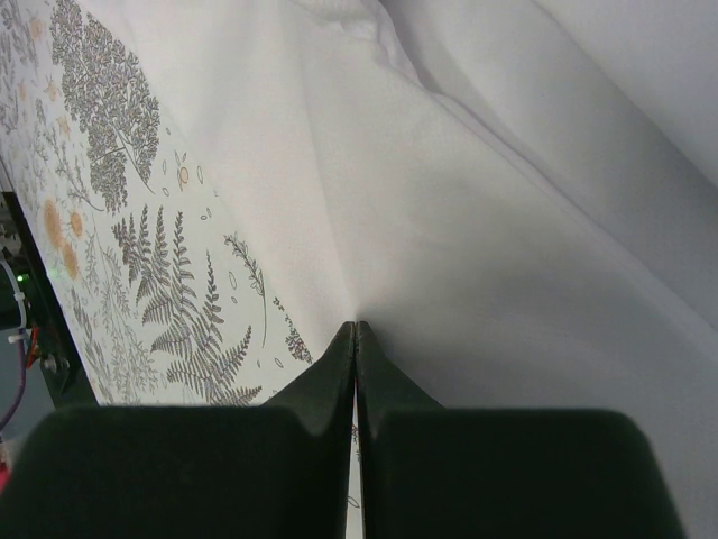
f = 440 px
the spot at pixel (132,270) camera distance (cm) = 26.7
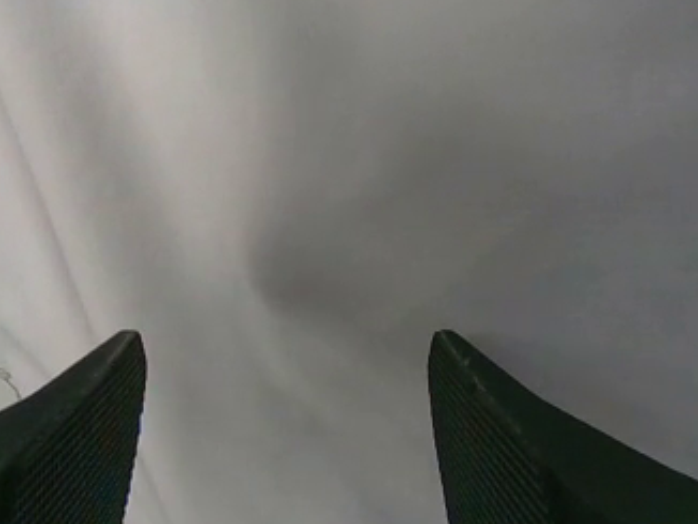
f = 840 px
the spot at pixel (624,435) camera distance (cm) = 14.7
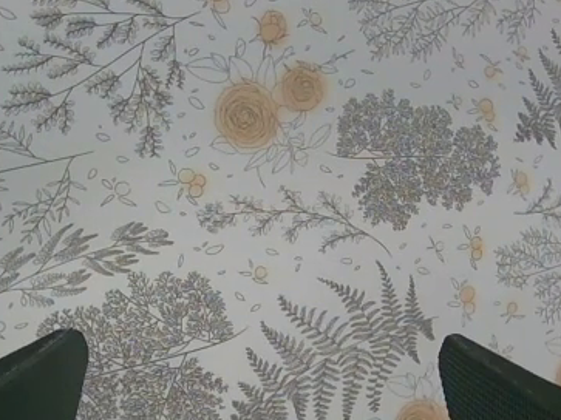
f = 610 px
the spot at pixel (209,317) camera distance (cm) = 34.9
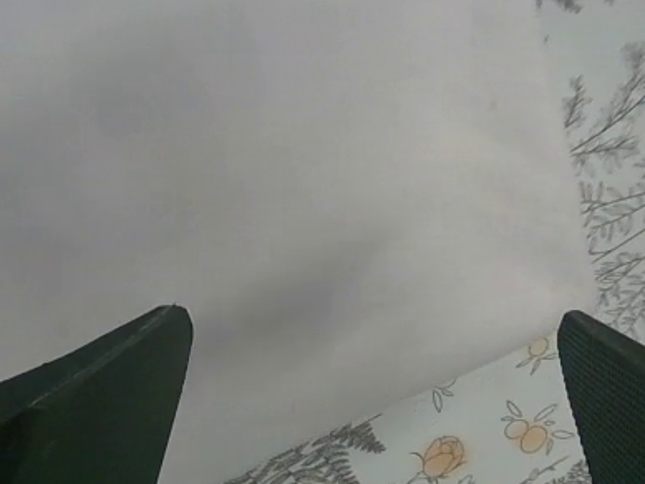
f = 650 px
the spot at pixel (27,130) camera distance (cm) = 19.8
